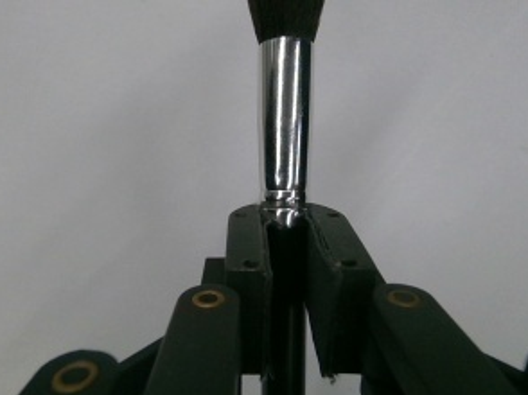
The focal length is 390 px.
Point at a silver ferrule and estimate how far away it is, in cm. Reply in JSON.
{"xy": [284, 51], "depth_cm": 8.0}
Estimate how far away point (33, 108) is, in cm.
20.4
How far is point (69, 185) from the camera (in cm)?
18.7
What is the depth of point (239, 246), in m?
0.08
